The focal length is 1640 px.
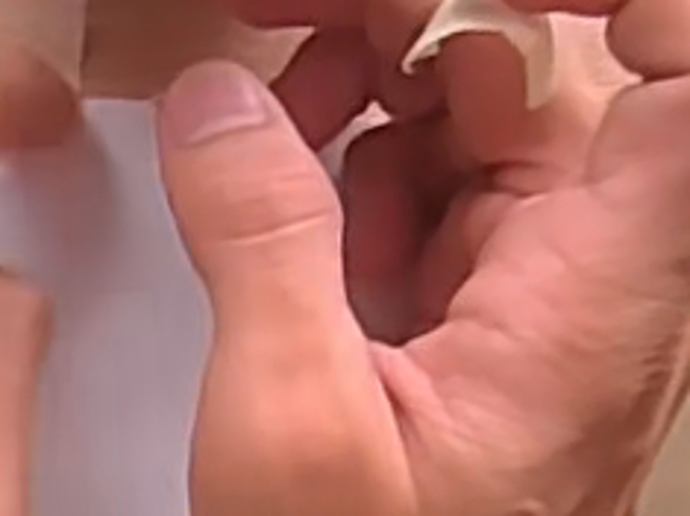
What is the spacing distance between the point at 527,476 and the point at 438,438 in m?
0.012

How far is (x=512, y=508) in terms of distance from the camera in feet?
0.688

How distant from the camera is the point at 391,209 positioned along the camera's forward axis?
10.34 inches

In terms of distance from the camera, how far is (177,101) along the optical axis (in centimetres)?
22.8

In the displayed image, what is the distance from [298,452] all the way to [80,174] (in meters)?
0.074

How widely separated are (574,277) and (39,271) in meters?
0.091

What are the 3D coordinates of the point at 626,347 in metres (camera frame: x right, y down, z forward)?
(0.034, 0.011, 0.209)

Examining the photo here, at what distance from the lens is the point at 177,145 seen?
223 mm

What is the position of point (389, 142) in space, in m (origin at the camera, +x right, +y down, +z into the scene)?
(0.007, -0.018, 0.262)

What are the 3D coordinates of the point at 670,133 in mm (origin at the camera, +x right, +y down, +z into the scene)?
(39, -15, 204)

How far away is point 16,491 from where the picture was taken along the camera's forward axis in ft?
0.706

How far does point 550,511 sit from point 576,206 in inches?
1.53

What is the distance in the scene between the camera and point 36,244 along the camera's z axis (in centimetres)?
25.6

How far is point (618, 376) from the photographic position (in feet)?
0.686

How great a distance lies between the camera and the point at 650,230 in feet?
0.675

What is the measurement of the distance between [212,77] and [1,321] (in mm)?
45

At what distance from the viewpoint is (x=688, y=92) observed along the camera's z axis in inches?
7.97

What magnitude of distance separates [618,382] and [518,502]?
19 millimetres
